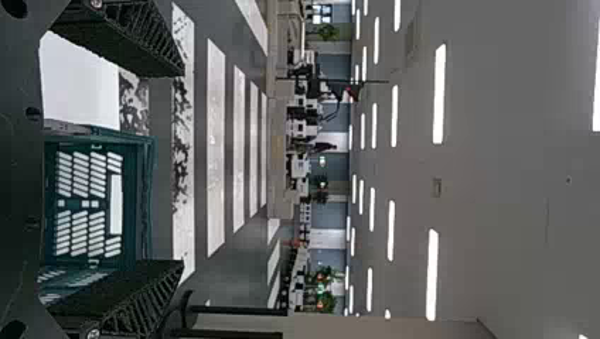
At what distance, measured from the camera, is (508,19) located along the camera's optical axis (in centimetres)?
257.7

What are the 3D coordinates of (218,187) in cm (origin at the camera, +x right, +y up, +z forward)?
(-92.5, -21.7, 348.5)

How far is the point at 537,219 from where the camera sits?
7.163ft

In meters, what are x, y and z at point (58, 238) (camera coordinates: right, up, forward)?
(-0.357, -0.104, 0.449)

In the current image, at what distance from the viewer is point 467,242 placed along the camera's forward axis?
3.193m

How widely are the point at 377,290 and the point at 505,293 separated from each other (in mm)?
5665

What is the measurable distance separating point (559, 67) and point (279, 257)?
7837 millimetres

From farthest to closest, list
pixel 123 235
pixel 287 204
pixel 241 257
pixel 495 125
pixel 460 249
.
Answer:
pixel 287 204, pixel 241 257, pixel 460 249, pixel 495 125, pixel 123 235

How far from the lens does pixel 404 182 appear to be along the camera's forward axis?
5.685 m

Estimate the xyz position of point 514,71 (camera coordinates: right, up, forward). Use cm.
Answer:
(175.2, 79.5, 248.7)

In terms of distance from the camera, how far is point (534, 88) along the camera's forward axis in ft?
7.358

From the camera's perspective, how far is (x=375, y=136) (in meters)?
8.327

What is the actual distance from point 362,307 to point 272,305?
10.456 ft

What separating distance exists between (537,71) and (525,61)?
0.167 meters

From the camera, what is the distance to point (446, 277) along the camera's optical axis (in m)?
3.690

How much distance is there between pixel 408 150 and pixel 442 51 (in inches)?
75.91

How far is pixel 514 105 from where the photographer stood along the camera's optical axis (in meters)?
2.475

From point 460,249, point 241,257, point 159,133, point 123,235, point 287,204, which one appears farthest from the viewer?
point 287,204

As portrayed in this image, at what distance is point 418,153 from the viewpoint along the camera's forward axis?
16.135 ft

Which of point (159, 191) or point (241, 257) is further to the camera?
point (241, 257)

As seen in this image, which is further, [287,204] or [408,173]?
[287,204]

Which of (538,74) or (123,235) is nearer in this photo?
(123,235)

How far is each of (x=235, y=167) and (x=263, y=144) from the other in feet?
6.684
